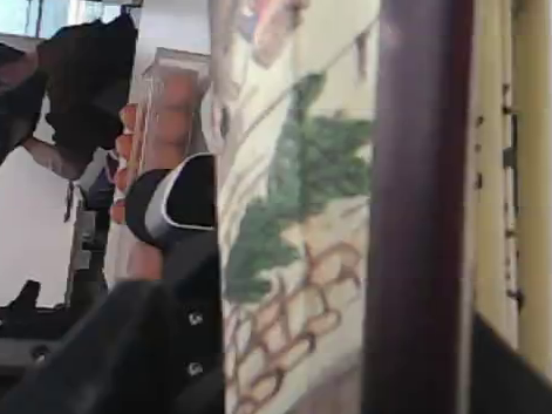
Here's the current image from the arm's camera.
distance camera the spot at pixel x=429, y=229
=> 8.0 centimeters or so.
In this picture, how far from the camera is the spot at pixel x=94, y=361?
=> Maybe 9.6 centimeters.
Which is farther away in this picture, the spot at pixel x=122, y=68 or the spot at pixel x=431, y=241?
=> Farther: the spot at pixel x=122, y=68
